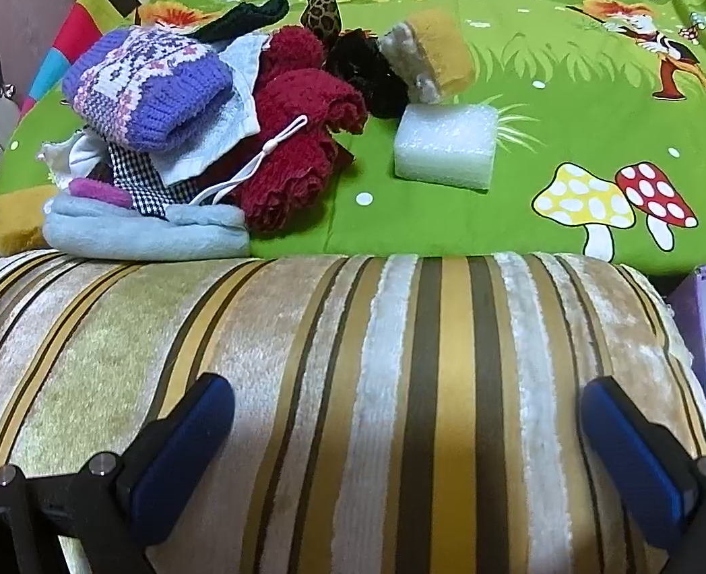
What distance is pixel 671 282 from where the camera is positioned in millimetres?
189

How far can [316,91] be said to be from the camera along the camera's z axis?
0.197m

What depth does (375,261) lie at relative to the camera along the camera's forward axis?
16.0 centimetres

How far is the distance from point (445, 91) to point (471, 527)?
21.1 cm

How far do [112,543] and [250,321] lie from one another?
0.089 metres

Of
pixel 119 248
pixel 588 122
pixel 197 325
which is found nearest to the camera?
pixel 197 325

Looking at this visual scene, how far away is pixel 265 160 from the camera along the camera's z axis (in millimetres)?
201

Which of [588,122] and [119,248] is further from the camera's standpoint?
[588,122]

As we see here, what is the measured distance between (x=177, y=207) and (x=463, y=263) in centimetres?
13.5

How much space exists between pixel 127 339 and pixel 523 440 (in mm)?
133

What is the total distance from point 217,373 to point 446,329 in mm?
71

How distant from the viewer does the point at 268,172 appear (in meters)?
0.201

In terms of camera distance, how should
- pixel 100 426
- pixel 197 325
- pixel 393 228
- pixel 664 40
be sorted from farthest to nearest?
pixel 664 40, pixel 393 228, pixel 197 325, pixel 100 426

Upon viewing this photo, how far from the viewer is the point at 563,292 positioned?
13.5 centimetres

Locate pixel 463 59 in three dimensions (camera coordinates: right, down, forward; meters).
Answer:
(0.058, -0.125, 0.197)

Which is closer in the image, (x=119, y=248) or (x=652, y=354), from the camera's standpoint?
(x=652, y=354)

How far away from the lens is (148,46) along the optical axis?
19.6 cm

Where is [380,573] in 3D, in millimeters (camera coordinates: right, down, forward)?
(4, 64, 76)

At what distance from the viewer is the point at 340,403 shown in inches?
4.28

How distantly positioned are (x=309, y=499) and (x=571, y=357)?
3.34 inches

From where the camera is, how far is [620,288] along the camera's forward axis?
5.54 inches

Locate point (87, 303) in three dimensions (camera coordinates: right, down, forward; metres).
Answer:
(-0.116, 0.009, 0.154)
